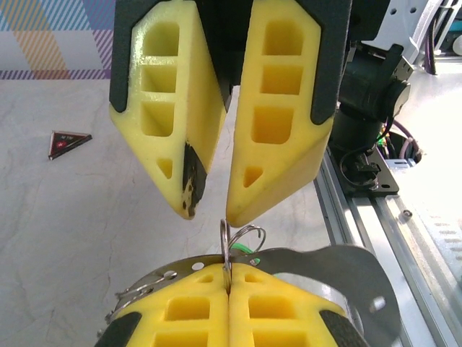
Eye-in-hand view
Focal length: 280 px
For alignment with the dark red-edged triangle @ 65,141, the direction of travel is left.
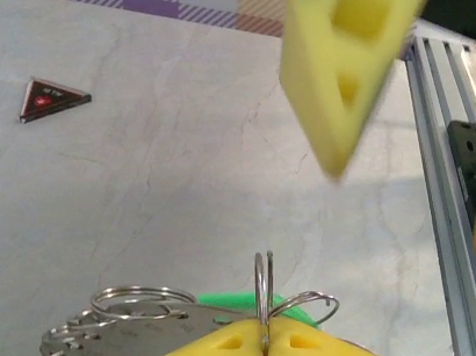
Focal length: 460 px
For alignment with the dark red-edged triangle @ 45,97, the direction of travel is left.
